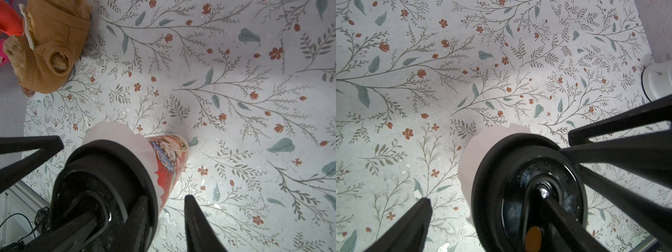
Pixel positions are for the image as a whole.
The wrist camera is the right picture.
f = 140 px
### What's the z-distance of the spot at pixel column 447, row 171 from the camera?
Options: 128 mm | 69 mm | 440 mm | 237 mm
237 mm

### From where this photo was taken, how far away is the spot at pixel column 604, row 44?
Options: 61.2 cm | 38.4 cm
38.4 cm

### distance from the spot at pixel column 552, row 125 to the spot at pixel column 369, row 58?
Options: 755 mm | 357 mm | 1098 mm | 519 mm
357 mm

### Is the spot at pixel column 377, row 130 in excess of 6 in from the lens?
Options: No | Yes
Yes

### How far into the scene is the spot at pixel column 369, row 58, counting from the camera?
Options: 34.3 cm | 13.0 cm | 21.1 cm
21.1 cm

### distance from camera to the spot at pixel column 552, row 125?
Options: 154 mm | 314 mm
314 mm

